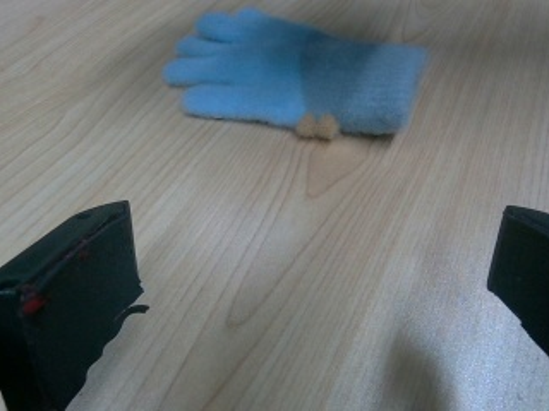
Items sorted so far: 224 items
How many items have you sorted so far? I've sorted 224 items so far.
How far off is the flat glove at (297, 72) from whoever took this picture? 0.177m.
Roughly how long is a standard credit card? A standard credit card is about 8.6 centimetres long.
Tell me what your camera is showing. A blue glove is lying on a wooden-looking surface, with dark gripper fingers at the left and right edges.
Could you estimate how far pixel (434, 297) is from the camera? 0.122m.
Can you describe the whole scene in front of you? I'm looking down at a pale surface with a wood grain pattern. A fuzzy blue glove with a small brown tuft on its edge lies near the top, and my dark gripper fingers come in from both sides. The rest of the surface in view is clear.
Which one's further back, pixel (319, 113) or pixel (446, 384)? Pixel (319, 113).
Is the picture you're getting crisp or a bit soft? It's a bit soft and grainy, without much fine detail.
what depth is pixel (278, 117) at 0.169m.
